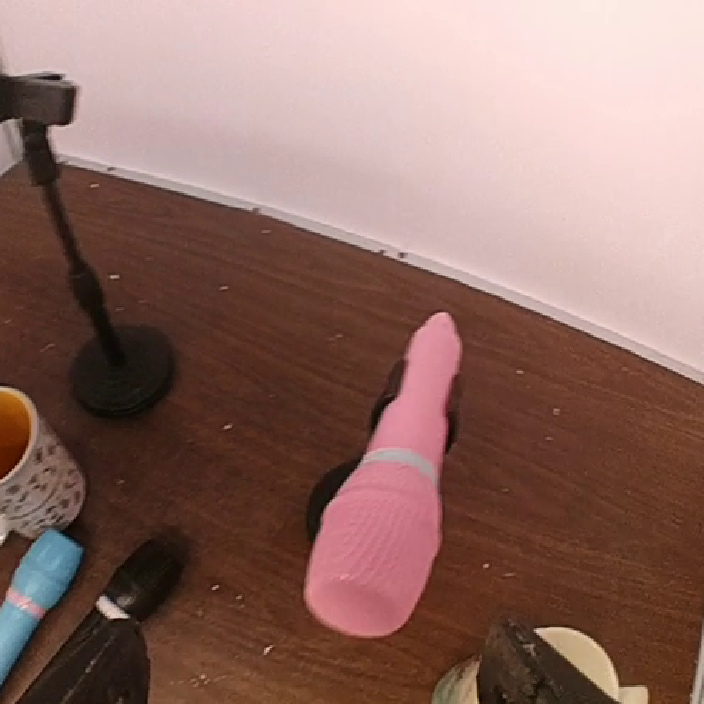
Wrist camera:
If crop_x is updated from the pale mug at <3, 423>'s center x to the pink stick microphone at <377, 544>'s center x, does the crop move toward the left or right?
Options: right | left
right
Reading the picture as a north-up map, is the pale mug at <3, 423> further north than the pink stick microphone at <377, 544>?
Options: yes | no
yes
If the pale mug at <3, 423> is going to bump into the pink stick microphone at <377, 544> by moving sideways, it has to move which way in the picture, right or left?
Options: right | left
right
